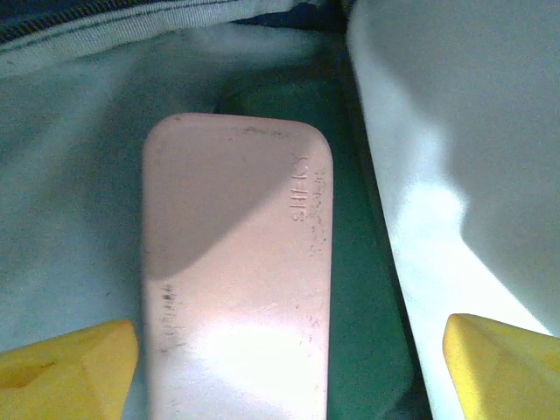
depth of the point at <444, 346>:
9 cm
the point at <74, 336> distance from lens:
8 cm
depth of the point at <68, 389>:
7 cm
